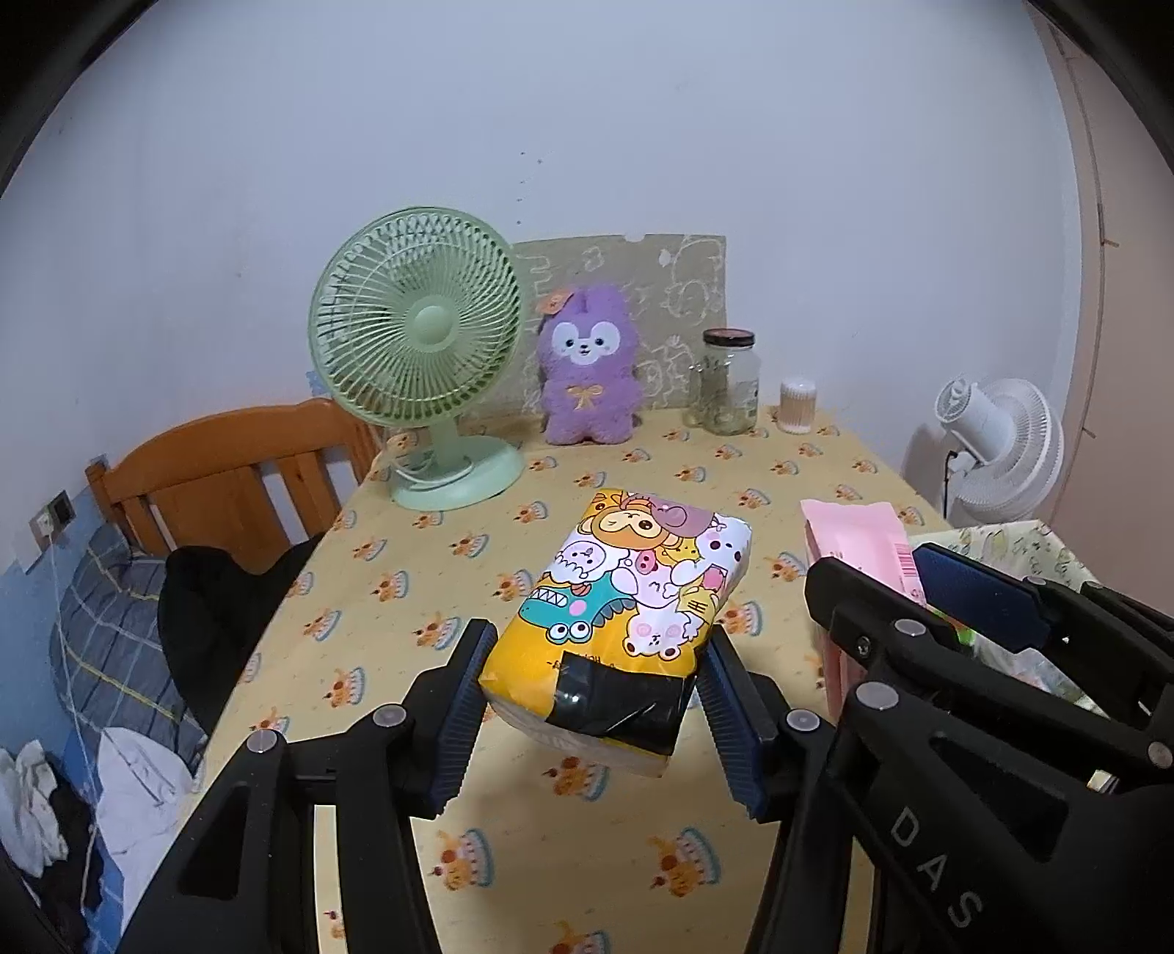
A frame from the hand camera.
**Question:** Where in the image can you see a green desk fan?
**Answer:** x=418, y=352

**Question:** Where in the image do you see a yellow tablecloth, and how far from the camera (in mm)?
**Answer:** x=624, y=470, 533 mm

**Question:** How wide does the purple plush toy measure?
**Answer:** About 128 mm.

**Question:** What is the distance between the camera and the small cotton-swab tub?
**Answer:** About 575 mm.

